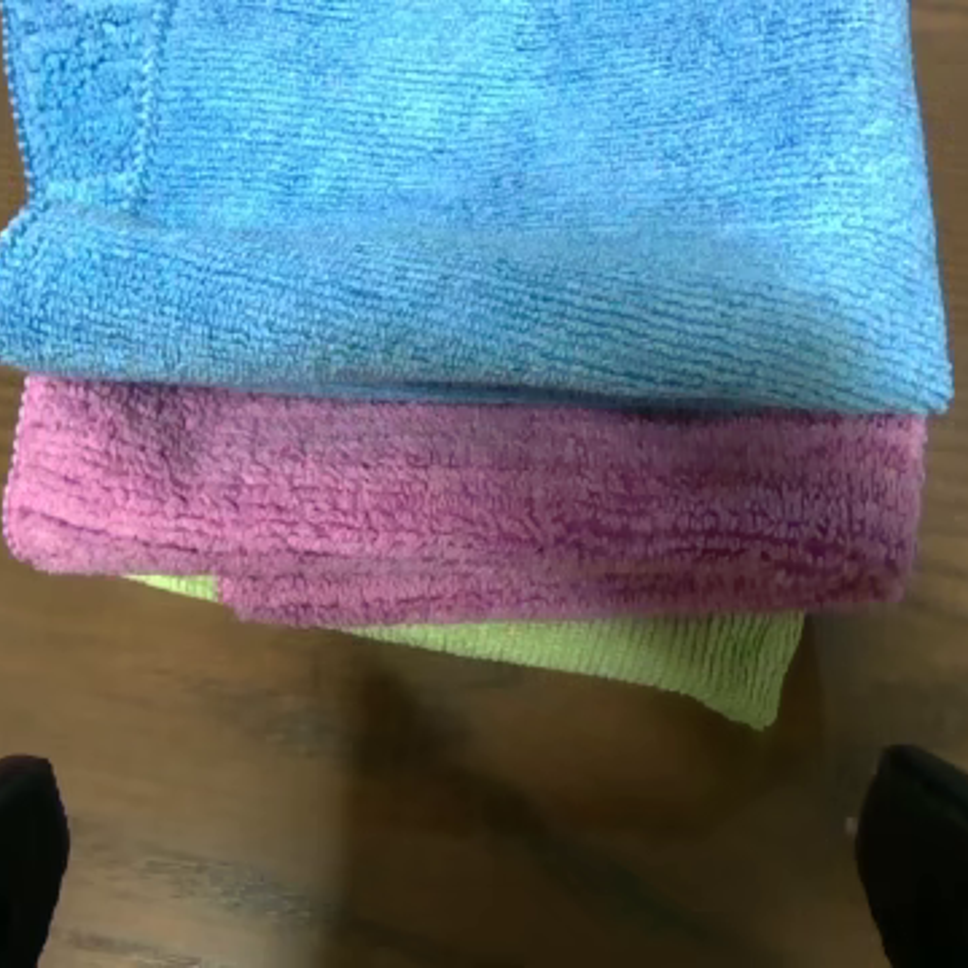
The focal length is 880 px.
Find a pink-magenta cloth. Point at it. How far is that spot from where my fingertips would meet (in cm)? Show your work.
Where the fingertips would meet: pixel (437, 795), depth ~ 9.5 cm
Pink-magenta cloth: pixel (364, 512), depth ~ 14.4 cm
Ahead = object depth - fingertip depth = 14.4 - 9.5 = 4.9 cm
Right of the fingertips ~ -1.3 cm
Down from the fingertips ~ -2.9 cm
Distance = sqrt(ahead**2 + right**2 + down**2) = sqrt(4.9**2 + (-1.3)**2 + (-2.9)**2) = 5.8 cm
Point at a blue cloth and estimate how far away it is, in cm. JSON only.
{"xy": [520, 200], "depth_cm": 14.2}
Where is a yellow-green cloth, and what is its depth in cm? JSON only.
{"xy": [716, 660], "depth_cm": 16.1}
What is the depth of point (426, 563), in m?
0.147
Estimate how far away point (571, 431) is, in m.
0.142
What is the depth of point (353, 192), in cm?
14.8
